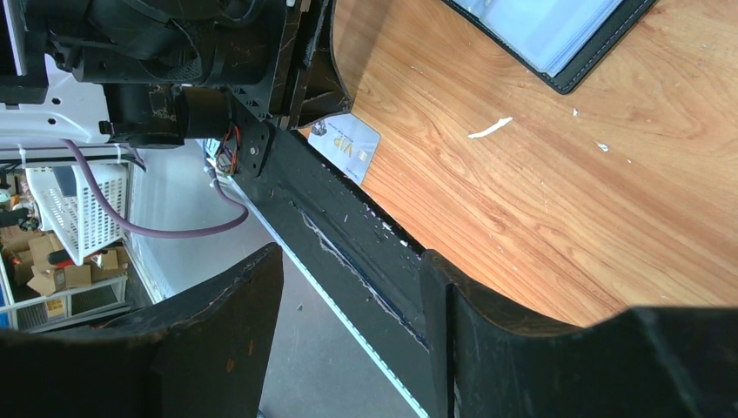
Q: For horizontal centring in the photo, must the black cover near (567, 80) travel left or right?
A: Left
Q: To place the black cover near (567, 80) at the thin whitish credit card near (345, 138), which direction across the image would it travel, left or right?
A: Left
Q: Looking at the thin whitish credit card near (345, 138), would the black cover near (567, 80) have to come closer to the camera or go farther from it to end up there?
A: Farther
